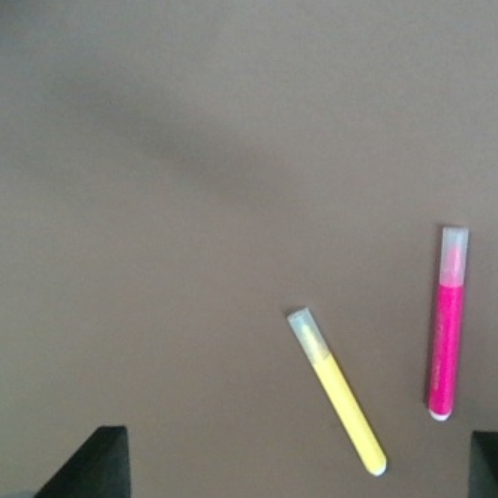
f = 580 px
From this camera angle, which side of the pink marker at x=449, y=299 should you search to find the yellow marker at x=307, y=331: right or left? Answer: left
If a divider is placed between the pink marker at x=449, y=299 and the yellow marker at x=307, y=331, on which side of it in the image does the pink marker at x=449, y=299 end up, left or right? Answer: right
